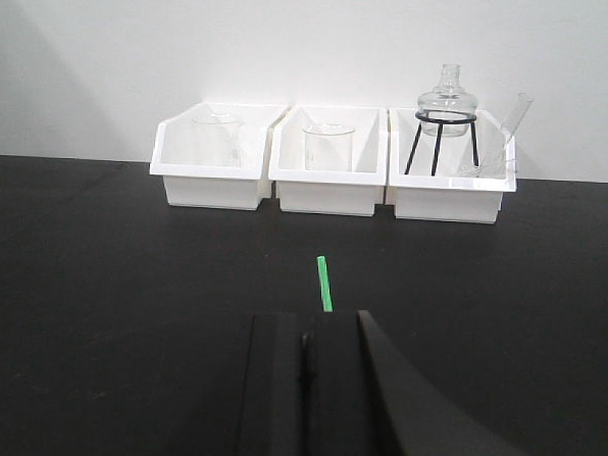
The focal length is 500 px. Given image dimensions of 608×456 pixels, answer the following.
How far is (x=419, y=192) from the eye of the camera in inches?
25.51

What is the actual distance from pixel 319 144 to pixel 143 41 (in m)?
0.375

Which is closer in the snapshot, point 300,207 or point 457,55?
point 300,207

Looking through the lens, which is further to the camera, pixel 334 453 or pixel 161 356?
pixel 161 356

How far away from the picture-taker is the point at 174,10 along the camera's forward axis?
31.85 inches

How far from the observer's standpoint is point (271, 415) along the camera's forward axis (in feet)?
0.267

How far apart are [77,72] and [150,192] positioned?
290 millimetres

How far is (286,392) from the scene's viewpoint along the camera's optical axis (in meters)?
0.087

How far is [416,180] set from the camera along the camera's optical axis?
0.630m

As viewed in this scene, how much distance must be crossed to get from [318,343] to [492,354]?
0.355 metres

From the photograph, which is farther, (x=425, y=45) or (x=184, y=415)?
(x=425, y=45)

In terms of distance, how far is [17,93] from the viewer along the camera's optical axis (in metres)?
0.900

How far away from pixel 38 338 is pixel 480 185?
1.659ft

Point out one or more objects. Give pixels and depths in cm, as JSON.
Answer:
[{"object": "thin bright green plastic spoon", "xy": [324, 283], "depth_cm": 49.9}]

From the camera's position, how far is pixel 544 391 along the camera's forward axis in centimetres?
37.5

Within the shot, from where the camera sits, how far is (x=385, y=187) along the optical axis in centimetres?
69.3

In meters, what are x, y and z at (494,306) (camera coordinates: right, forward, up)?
(0.180, 0.479, -0.074)

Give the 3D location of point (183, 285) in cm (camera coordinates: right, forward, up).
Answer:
(-12.2, 51.1, -5.8)
